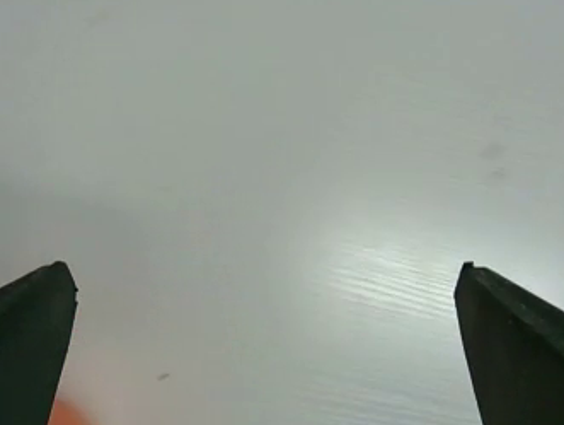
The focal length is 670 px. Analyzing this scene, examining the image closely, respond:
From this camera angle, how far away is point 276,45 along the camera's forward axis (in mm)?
438

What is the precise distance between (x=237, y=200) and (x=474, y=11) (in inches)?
8.29

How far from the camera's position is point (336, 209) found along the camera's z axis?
0.439 m

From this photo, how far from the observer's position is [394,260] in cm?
44.4

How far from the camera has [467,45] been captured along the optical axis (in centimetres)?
45.6

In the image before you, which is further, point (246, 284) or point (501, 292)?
point (246, 284)

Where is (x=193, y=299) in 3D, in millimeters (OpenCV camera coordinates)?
(-56, 55, 426)

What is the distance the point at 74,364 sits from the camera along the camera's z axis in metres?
0.415

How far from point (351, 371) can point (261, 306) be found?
73 mm

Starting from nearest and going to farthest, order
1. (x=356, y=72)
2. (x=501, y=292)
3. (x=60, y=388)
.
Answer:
1. (x=501, y=292)
2. (x=60, y=388)
3. (x=356, y=72)

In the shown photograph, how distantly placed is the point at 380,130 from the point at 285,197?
79mm

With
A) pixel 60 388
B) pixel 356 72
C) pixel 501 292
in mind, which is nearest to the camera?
pixel 501 292

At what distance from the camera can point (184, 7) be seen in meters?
0.430

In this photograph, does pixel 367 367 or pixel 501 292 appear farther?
pixel 367 367

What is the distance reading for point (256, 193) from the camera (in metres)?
0.433

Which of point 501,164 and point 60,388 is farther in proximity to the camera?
point 501,164

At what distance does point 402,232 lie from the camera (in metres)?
0.445

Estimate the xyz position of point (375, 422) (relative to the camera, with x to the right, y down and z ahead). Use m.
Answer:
(0.062, 0.137, 0.439)

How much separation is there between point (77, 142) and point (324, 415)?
23.5 cm

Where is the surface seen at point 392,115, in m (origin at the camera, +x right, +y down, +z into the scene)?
(0.075, -0.065, 0.447)

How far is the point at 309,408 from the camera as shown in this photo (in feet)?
1.421

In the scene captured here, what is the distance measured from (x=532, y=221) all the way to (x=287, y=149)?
0.582 ft

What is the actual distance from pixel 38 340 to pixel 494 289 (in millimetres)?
88
